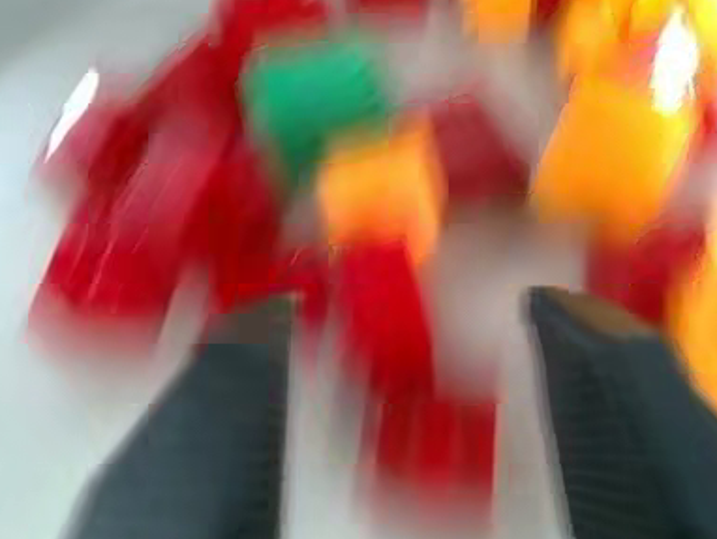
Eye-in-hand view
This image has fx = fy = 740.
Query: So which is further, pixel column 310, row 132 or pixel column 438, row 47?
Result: I'd go with pixel column 438, row 47.
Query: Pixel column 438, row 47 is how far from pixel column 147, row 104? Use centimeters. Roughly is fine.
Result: Close to 10 centimetres.
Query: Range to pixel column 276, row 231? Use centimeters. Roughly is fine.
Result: Roughly 21 centimetres from the viewpoint.
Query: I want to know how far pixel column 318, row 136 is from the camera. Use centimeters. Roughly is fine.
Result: I'd say 21 centimetres.
